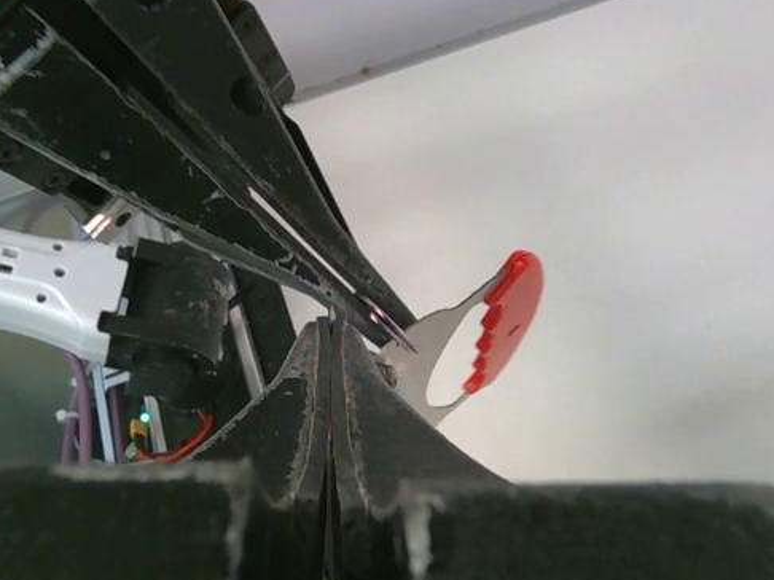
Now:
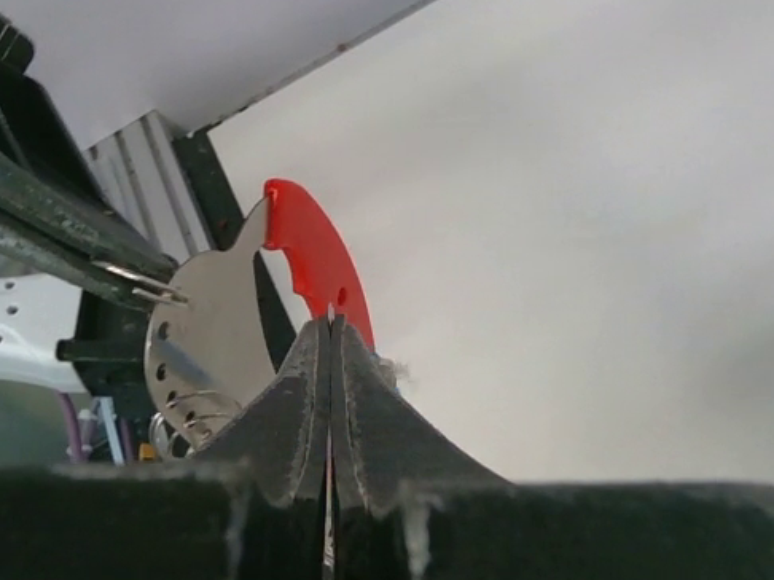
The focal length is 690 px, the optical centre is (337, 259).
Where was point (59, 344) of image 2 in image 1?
[102, 315]
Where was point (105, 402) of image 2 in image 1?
[107, 372]
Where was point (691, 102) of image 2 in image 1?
[686, 191]
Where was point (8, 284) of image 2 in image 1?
[56, 246]
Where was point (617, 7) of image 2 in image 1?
[631, 89]
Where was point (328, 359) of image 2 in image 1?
on the gripper
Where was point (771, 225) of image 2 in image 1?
[740, 314]
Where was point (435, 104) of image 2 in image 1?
[454, 145]
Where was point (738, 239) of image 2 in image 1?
[710, 322]
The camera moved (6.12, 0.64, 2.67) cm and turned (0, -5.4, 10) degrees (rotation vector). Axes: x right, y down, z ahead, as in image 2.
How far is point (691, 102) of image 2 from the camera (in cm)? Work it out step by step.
Match in image 1: (686, 191)
Lens distortion: small
Without the rotation = (686, 191) rotated by (0, 5.4, -10) degrees = (753, 119)
Shift in x = 753 - 691 = 62 px
Pixels from centre = 753 - 337 = 416 px
Depth = (focal length * move right - pixels from centre * move ahead) / shift = (690 * 6.12 - 416 * 2.67) / 62 = (4222.8 - 1110.72) / 62 = 3112.08 / 62 = 50.2 cm
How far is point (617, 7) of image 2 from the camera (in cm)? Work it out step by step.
Match in image 1: (631, 89)
Lens distortion: small
Without the rotation = (631, 89) rotated by (0, 5.4, -10) degrees = (675, 25)
Shift in x = 675 - 617 = 58 px
Pixels from centre = 675 - 337 = 338 px
Depth = (focal length * move right - pixels from centre * move ahead) / shift = (690 * 6.12 - 338 * 2.67) / 58 = (4222.8 - 902.46) / 58 = 3320.34 / 58 = 57.2 cm
